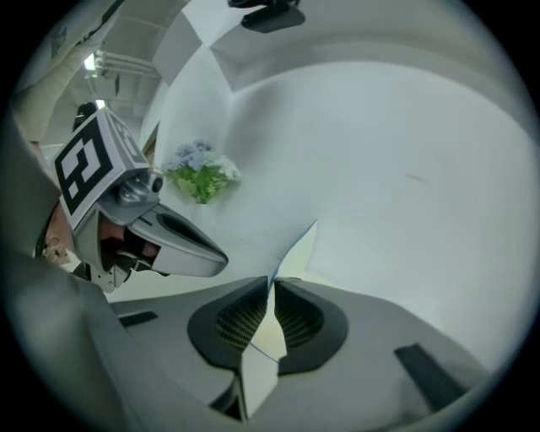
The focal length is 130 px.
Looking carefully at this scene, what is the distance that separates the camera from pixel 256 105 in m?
0.322

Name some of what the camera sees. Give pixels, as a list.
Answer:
- cover (299,250)

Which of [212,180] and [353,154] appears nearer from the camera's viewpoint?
[353,154]

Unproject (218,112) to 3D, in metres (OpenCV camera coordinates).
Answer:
(-0.185, -0.366, 0.363)

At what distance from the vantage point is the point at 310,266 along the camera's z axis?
0.302 meters

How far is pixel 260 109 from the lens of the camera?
0.317 metres

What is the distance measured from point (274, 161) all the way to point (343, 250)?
0.273 meters

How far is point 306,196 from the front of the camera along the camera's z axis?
11.28 inches

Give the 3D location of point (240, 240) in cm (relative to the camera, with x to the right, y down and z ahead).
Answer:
(-10.8, 8.6, 43.1)

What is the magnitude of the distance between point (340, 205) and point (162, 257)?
293mm

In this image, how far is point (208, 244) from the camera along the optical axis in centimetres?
13.5

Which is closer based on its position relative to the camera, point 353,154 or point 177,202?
point 353,154

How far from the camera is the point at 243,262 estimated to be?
32.5cm

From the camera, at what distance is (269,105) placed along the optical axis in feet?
0.983

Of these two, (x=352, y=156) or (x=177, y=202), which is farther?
(x=177, y=202)

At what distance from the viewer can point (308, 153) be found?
26.9cm

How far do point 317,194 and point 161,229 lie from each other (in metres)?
0.276

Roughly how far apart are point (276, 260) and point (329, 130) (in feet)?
1.126
